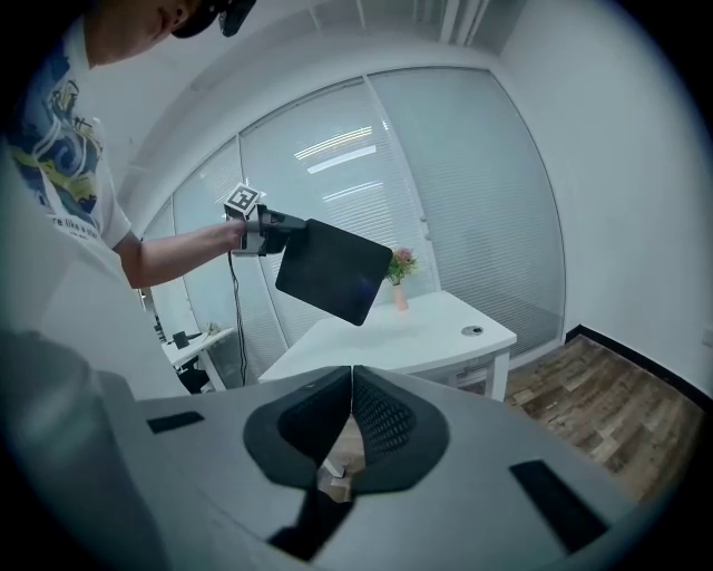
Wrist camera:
At which pixel can you see a desk, and how far away, in cm?
<435, 323>, 58.2 cm
